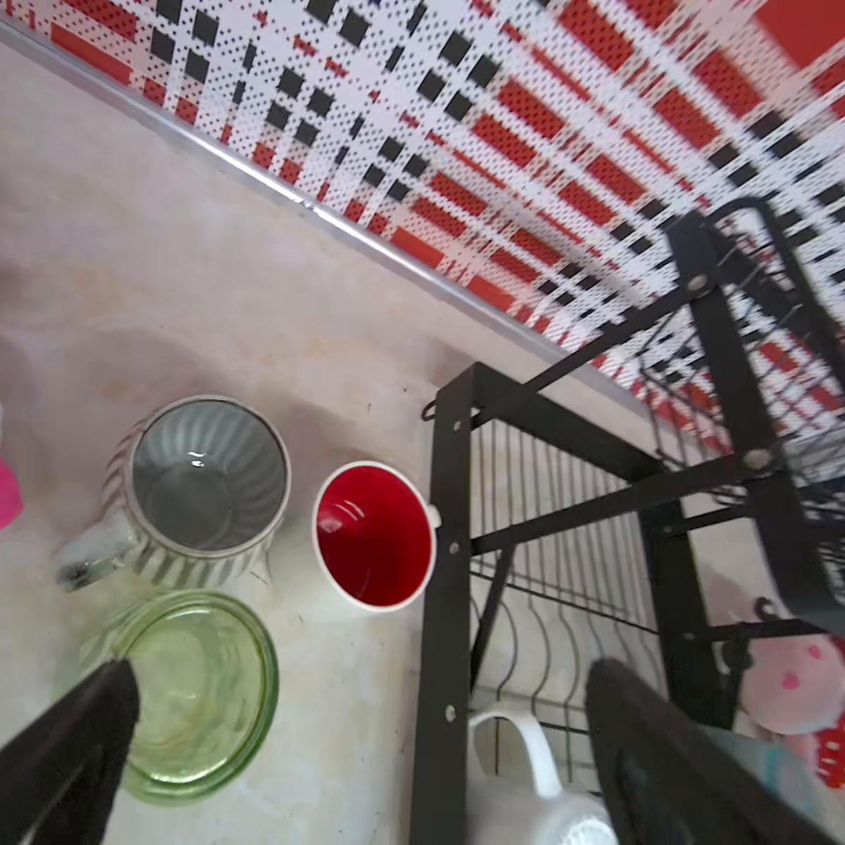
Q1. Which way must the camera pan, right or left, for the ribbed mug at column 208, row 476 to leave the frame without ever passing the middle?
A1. right

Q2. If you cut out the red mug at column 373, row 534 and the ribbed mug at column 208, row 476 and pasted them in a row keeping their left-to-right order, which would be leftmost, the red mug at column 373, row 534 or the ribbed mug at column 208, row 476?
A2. the ribbed mug

